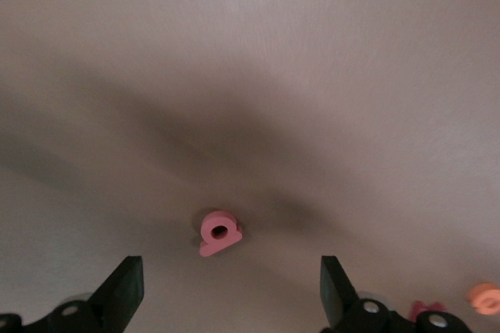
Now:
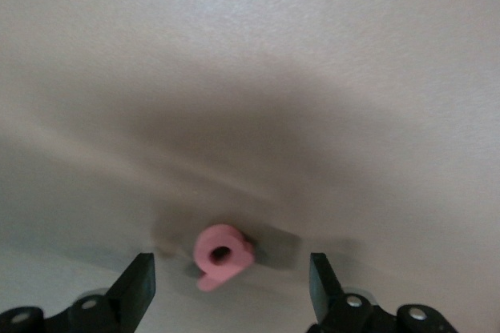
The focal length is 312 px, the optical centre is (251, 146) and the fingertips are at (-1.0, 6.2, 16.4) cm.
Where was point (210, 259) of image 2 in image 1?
[210, 234]
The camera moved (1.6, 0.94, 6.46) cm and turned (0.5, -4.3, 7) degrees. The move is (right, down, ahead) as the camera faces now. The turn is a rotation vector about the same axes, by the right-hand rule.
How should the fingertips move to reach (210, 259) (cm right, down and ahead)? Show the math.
Same point in image 1: (210, 234)
Lens distortion: small
With the camera's turn undone = (210, 234) rotated by (-0.5, 4.3, -7) degrees = (245, 239)
Parallax in x = 245 − 210 = 35 px
Pixels from centre = 245 − 251 = -6 px
Depth = (focal length × move right − pixels from centre × move ahead) ÷ parallax = (312 × 1.6 − (-6) × 6.46) ÷ 35 = (499.2 − (-38.76)) ÷ 35 = 537.96 ÷ 35 = 15.4 cm
Right of the camera = (x − centre x) × depth ÷ focal length = (210 − 251) × 15.4 ÷ 312 = -2.0 cm
Down from the camera = (y − centre y) × depth ÷ focal length = (259 − 146) × 15.4 ÷ 312 = 5.6 cm
From the fingertips = (right, down, depth) − fingertips = (-2.0, 5.6, 15.4) − (-1.0, 6.2, 16.4) = (-1.0, -0.6, -1.0) cm
Between the fingers? yes
